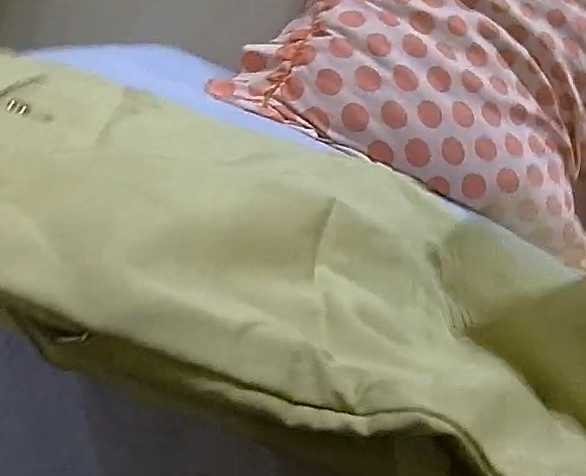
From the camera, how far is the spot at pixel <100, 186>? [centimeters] 16.0 centimeters.
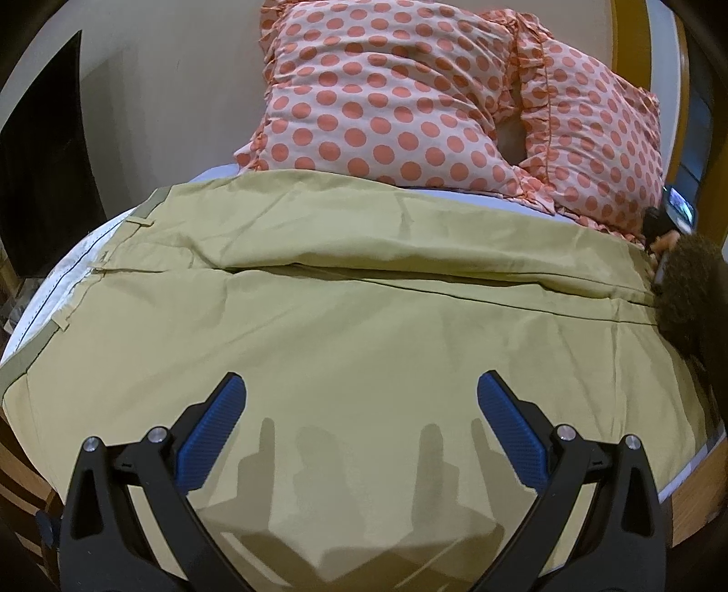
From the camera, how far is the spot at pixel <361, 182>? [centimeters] 33.6 centimeters.
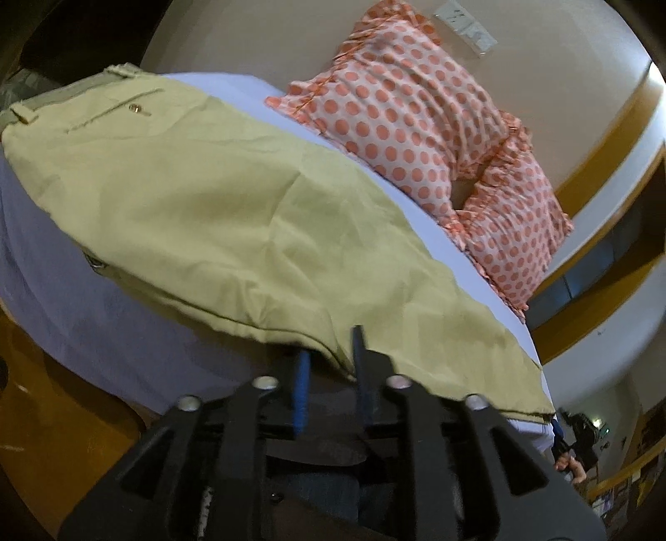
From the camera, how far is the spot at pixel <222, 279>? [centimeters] 9.7 centimeters.
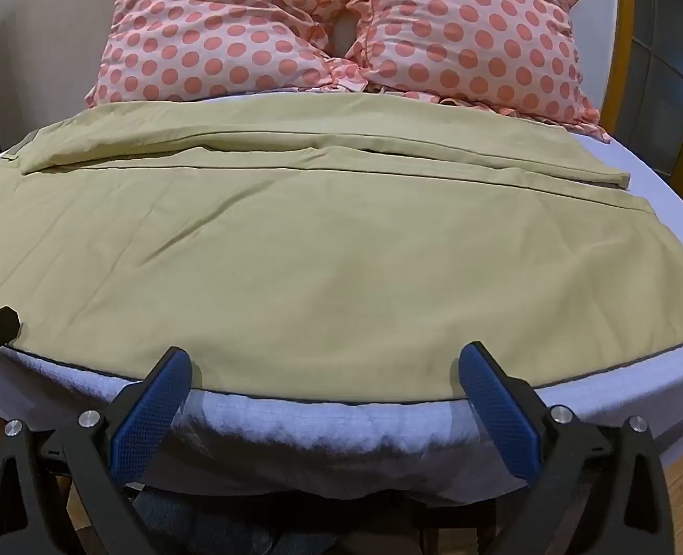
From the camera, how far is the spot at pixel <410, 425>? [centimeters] 10.2 centimeters.
